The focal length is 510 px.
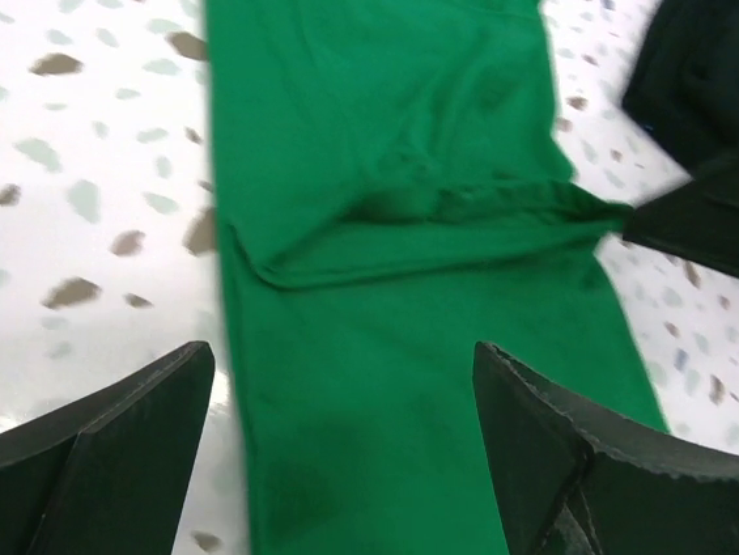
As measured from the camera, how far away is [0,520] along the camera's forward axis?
0.204 feet

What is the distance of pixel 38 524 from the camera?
0.227 ft

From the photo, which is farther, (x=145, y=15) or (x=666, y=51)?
(x=666, y=51)

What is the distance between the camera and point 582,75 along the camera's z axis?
38.3 centimetres

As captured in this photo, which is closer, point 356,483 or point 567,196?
point 356,483

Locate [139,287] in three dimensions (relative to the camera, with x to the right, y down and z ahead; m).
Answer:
(-0.095, 0.004, 0.210)

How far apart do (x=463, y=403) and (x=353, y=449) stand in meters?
0.06

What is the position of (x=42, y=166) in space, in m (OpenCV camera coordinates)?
(-0.136, -0.046, 0.209)

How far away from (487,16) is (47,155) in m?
0.28

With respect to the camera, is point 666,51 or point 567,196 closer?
point 567,196

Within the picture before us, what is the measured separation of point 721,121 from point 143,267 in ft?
1.30

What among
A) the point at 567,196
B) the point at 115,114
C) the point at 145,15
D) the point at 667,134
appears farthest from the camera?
the point at 667,134

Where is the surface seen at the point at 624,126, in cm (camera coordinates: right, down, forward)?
(19.3, -11.5, 38.2)

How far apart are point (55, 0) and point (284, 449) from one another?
0.23m

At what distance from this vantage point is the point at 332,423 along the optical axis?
216mm

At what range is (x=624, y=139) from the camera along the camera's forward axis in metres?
0.38

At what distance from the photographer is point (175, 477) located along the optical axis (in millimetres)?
119

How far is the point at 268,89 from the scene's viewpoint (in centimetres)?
26.0

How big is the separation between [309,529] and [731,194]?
0.654 feet

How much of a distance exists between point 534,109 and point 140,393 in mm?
306

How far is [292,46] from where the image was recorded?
0.28 meters

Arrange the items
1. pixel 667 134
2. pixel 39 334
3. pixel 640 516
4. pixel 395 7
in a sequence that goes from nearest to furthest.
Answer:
pixel 640 516 < pixel 39 334 < pixel 395 7 < pixel 667 134

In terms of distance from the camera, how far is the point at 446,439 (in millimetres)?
234
